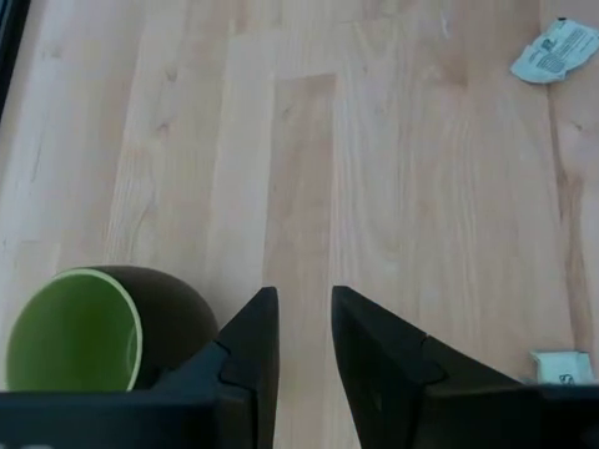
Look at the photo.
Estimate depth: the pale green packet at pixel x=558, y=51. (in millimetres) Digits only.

262

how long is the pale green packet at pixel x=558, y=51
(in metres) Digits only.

0.050

